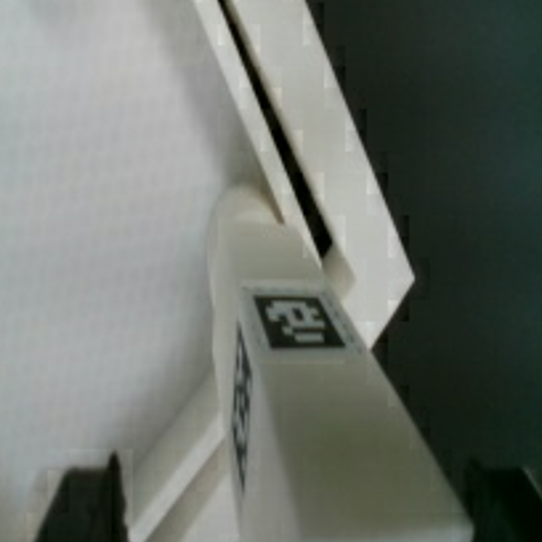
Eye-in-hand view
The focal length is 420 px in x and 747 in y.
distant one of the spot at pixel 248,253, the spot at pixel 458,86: The spot at pixel 458,86
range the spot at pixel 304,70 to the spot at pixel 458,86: 89 mm
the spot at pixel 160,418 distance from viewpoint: 198 mm
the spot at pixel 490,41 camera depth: 200 mm
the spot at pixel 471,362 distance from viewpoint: 232 mm
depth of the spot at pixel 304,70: 154 mm
